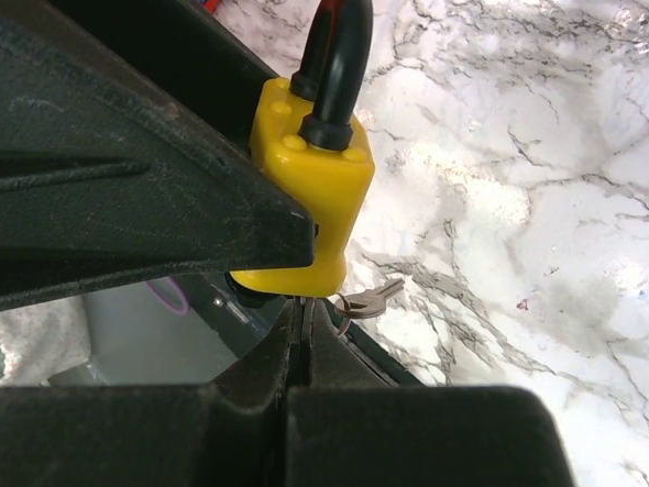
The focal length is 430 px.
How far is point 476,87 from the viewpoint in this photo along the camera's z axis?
0.265 meters

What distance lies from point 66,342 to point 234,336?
1.465ft

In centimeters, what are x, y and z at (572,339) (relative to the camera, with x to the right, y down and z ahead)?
(15.3, 5.9, 26.4)

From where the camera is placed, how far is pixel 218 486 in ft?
0.136

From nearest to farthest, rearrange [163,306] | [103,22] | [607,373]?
[103,22] < [607,373] < [163,306]

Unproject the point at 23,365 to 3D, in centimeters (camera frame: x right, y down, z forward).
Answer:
(-49.5, 20.1, 70.1)

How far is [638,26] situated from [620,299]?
14.2 cm

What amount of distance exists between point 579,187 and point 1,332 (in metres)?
0.808

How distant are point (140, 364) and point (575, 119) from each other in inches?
27.23

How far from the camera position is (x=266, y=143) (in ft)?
0.277

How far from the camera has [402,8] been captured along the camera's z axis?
283 millimetres

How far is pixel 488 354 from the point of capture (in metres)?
0.302

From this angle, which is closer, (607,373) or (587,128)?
(587,128)

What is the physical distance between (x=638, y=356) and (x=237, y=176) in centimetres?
26.7

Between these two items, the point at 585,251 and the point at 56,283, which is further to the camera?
the point at 585,251

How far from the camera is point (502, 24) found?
9.75 inches

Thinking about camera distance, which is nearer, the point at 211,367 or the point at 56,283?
the point at 56,283

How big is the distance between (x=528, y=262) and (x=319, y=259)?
21.6 cm

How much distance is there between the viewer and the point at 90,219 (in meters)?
0.080

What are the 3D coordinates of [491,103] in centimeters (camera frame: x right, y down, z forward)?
(10.1, -8.5, 26.2)

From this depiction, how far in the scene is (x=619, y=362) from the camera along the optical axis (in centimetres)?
24.9

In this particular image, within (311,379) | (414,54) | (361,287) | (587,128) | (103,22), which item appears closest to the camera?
(311,379)

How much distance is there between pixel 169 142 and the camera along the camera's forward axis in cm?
7.2
